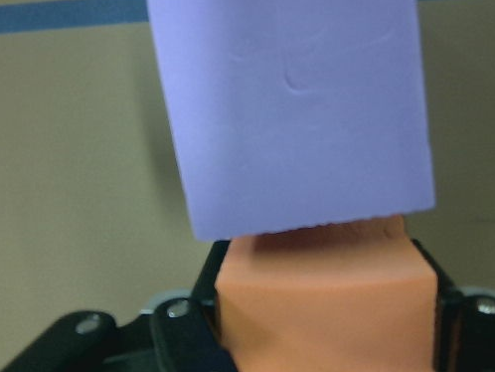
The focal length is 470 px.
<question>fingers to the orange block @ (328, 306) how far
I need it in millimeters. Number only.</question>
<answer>45</answer>
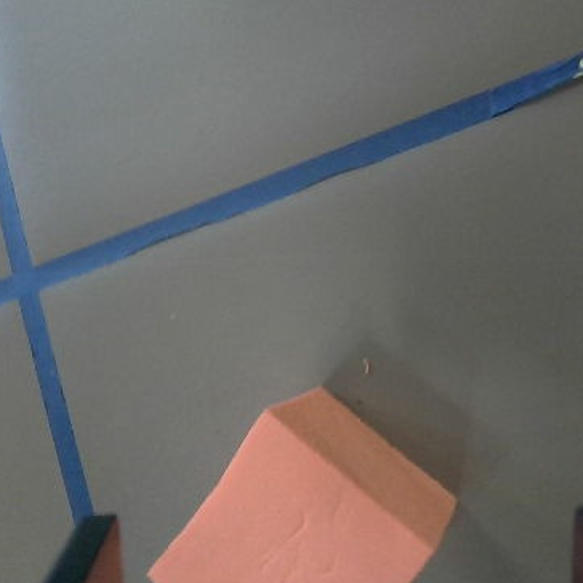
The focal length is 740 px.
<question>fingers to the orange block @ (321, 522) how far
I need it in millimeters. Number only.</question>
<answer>43</answer>
